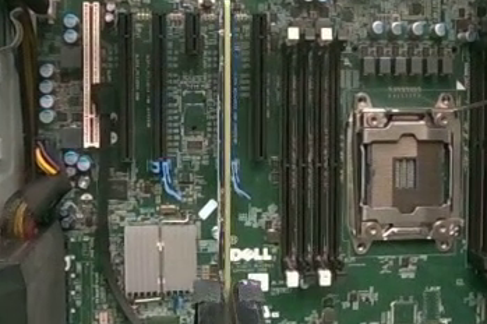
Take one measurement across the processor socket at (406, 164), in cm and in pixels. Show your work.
Physical size ~ 8.3 cm
Opposite edges: (406, 109), (406, 239)
Size in pixels = 239 - 109 = 130 px
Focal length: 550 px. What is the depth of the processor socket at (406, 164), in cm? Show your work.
Depth = focal length * physical size / size in pixels = 550 * 8.3 / 130 = 35.1 cm
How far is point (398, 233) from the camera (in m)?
0.350
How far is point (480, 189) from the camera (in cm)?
35.8
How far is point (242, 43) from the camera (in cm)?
34.5
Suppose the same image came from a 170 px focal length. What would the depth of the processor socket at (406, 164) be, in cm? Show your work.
Depth = focal length * physical size / size in pixels = 170 * 8.3 / 130 = 10.9 cm
